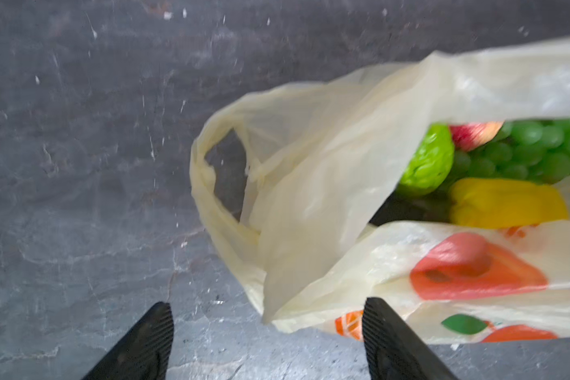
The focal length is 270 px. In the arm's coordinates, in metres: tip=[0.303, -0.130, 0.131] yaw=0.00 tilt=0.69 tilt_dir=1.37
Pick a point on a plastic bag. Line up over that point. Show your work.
Plastic bag: at (568, 279)
Going straight down, the gripper lands at: (241, 270)
Gap right in the image: about 0.144 m
Gap up in the image: about 0.007 m (as if seen from straight overhead; perspective puts the point's pixel below the landing spot)
Image right, in the arm's axes = (cos(yaw), sin(yaw)) = (cos(0.00), sin(0.00)) = (1.000, 0.000)
Image up, in the arm's axes = (-sin(yaw), cos(yaw)) = (0.000, 1.000)
Move = gap right * image right + gap up * image up = 0.144 * (1.000, 0.000) + 0.007 * (0.000, 1.000) = (0.144, 0.007) m
New position = tip + move = (0.303, -0.130) + (0.144, 0.007) = (0.447, -0.123) m
Length of the move = sqrt(0.144^2 + 0.007^2) = 0.144 m
Lined up before the move (within 0.02 m)? 0.144 >= 0.02, so no
